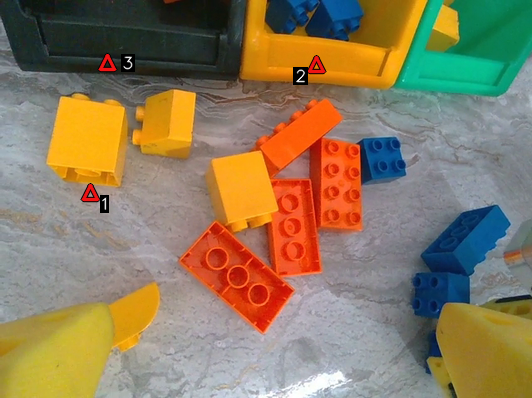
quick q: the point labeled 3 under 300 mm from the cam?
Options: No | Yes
Yes
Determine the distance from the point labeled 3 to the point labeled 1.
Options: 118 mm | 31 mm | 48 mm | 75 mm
75 mm
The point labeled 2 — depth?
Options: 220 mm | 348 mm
220 mm
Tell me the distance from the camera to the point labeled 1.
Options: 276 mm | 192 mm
192 mm
